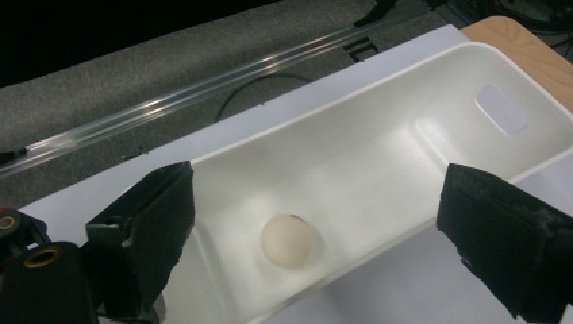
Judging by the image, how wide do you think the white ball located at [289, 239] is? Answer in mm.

45 mm

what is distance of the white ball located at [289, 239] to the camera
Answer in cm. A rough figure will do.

25 cm

